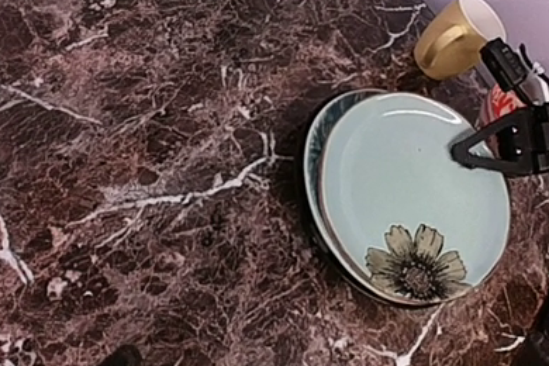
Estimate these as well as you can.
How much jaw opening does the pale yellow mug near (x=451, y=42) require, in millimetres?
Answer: 73 millimetres
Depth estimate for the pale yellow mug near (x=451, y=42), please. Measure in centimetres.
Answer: 54.2 centimetres
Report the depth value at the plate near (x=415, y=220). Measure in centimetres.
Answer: 43.2 centimetres
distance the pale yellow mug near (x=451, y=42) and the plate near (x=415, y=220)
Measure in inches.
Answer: 8.7 inches
